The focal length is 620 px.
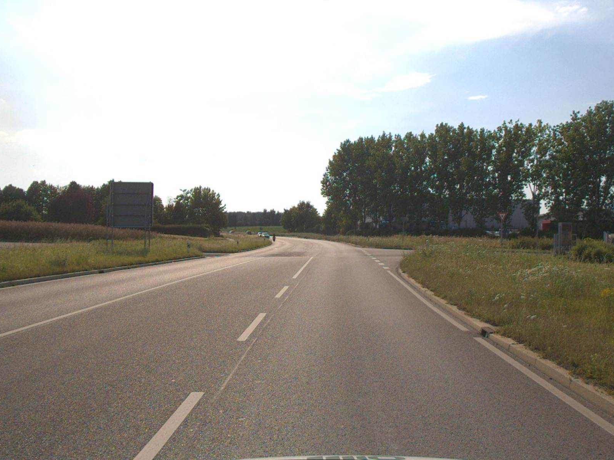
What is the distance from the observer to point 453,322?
35.7 ft

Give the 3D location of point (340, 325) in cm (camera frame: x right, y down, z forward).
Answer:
(57, 153, 1047)

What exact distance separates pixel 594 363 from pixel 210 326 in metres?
5.93

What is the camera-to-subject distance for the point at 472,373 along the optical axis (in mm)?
6840

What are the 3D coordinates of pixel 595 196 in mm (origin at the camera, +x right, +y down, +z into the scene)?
(36192, -4069, 76959)

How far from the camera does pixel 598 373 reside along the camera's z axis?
246 inches

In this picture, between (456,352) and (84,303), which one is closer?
(456,352)

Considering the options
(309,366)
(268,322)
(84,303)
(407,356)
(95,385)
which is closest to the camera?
(95,385)

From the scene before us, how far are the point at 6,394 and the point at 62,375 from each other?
824 millimetres

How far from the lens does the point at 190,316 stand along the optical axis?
11.3m

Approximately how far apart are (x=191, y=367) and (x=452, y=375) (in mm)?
2919

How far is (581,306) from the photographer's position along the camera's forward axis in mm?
10412

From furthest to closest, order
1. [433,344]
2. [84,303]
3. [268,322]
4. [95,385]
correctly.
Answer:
[84,303]
[268,322]
[433,344]
[95,385]

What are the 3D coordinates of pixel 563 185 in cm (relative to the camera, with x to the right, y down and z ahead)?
(3212, -531, 7675)

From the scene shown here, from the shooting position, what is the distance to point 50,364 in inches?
280

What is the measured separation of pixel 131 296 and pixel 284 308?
4102 mm

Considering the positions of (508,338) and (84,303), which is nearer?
(508,338)

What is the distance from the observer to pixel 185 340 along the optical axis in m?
8.92

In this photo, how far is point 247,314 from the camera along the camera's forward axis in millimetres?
11662

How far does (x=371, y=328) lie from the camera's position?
397 inches

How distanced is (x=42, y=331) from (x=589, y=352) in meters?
7.63

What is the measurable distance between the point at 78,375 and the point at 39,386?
524mm
